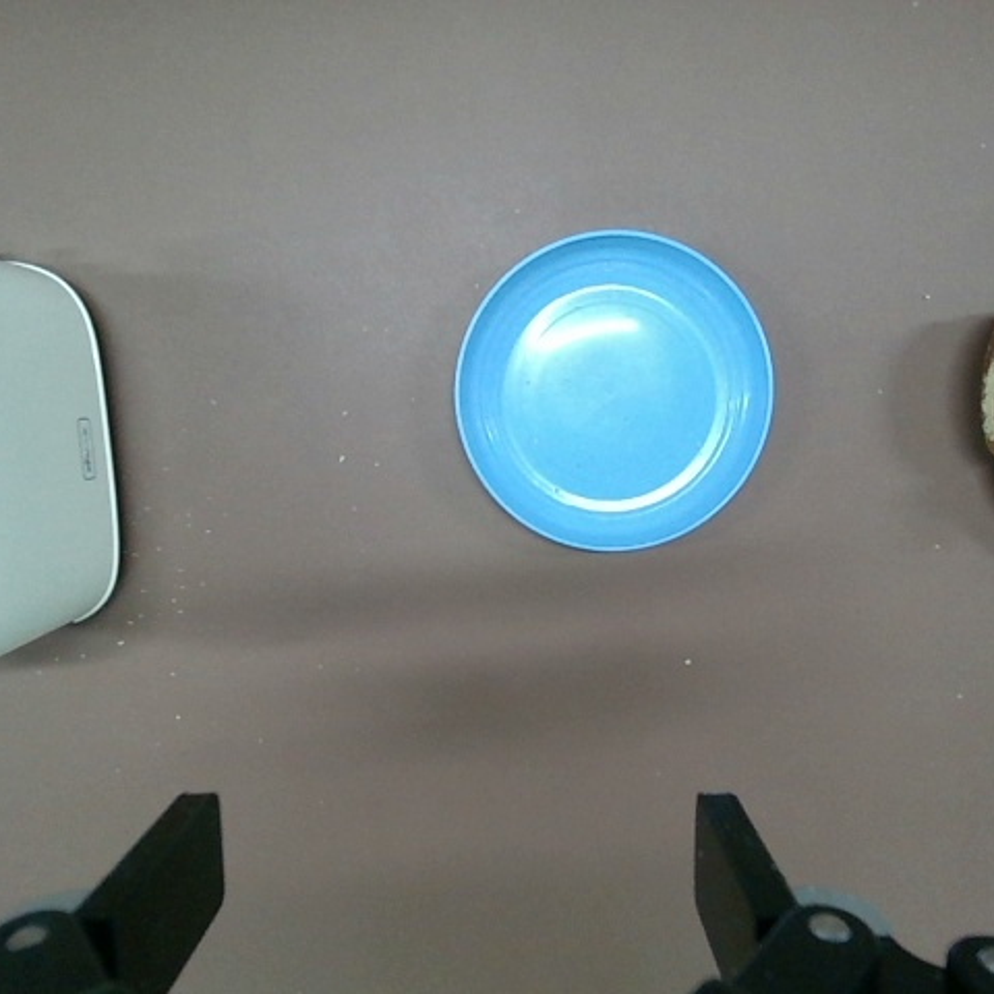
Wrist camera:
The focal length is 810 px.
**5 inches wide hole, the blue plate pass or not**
nope

